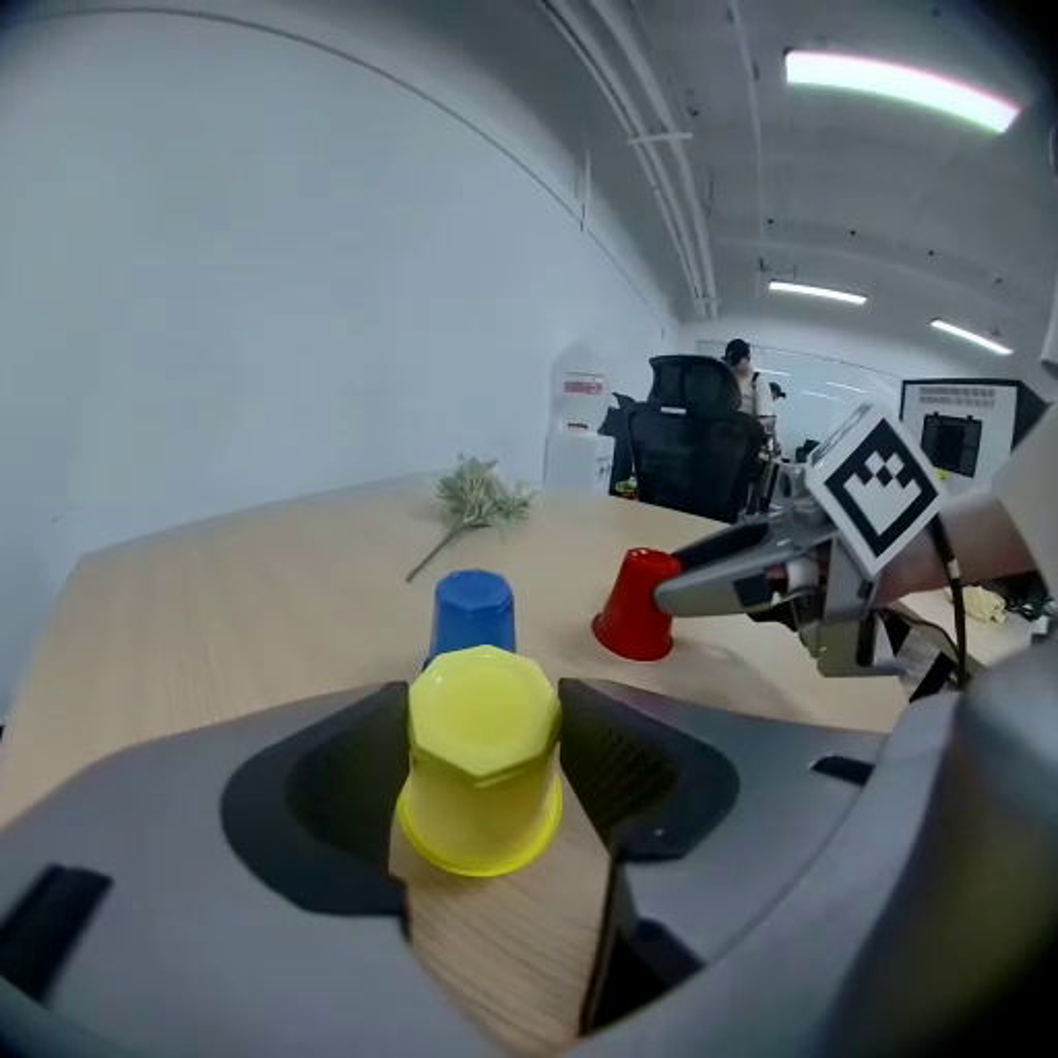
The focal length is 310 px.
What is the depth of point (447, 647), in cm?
18.2
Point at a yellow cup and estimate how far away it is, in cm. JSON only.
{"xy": [480, 763], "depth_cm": 7.3}
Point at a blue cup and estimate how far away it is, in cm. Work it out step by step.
Location: (472, 614)
Edge pixels: (434, 617), (513, 617)
Span in the image = 513 − 434 = 79 px
True span ≈ 4.7 cm
Depth = focal length × true span / span in the image = 310 × 4.7 / 79 = 18.4 cm
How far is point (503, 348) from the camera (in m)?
1.197
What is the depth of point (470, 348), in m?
1.059
